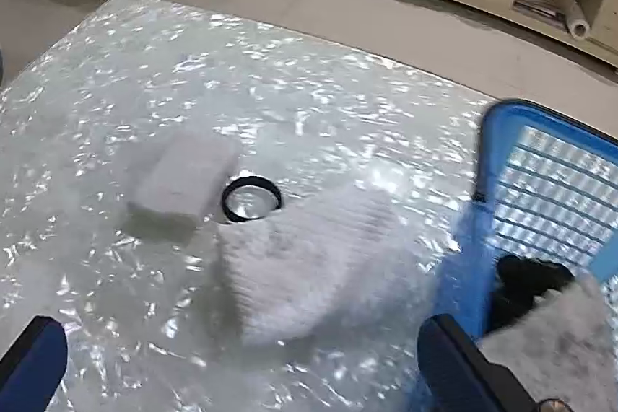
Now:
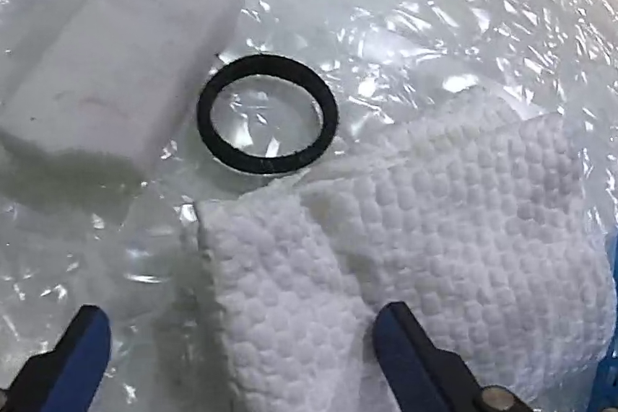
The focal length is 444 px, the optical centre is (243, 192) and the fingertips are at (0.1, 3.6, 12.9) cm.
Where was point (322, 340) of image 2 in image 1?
[269, 274]
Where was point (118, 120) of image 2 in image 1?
[187, 201]
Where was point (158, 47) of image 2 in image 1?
[203, 172]
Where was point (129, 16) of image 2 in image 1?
[189, 158]
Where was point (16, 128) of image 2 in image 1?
[140, 203]
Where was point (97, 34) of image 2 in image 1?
[174, 165]
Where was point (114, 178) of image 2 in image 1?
[184, 226]
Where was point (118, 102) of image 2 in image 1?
[187, 194]
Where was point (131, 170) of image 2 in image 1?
[192, 222]
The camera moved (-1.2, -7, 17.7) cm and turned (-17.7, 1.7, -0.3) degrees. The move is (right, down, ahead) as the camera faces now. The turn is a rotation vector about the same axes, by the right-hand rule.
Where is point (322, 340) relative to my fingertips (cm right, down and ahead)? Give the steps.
In image 1: (269, 274)
Lens distortion: small
With the camera's turn undone = (269, 274) rotated by (17.7, -1.7, 0.3) degrees = (255, 136)
Disparity in y = 136 - 340 = -204 px
Pixels from centre = 136 - 192 = -56 px
Depth = (focal length * move down - pixels from centre * move ahead) / disparity = (444 * (-7) - (-56) * 17.7) / (-204) = (-3108 - (-991.2)) / (-204) = -2116.8 / (-204) = 10.4 cm
Right of the camera ~ 2.0 cm
Down from the camera ~ 3.6 cm
From the fingertips = (right, down, depth) - fingertips = (2.0, 3.6, 10.4) - (0.1, 3.6, 12.9) = (1.9, 0.0, -2.5) cm
Would closing now pinch that exact spot? yes
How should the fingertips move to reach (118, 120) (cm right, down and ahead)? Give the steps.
In image 1: (187, 201)
Lens distortion: small
With the camera's turn undone = (187, 201) rotated by (17.7, -1.7, 0.3) degrees = (171, 60)
Disparity in y = 60 - 120 = -60 px
Pixels from centre = 60 - 192 = -132 px
Depth = (focal length * move down - pixels from centre * move ahead) / disparity = (444 * (-7) - (-132) * 17.7) / (-60) = (-3108 - (-2336.4)) / (-60) = -771.6 / (-60) = 12.9 cm
Right of the camera ~ -3.8 cm
Down from the camera ~ -2.2 cm
From the fingertips = (right, down, depth) - fingertips = (-3.8, -2.2, 12.9) - (0.1, 3.6, 12.9) = (-3.9, -5.8, 0.0) cm
Would closing now pinch that exact spot? no
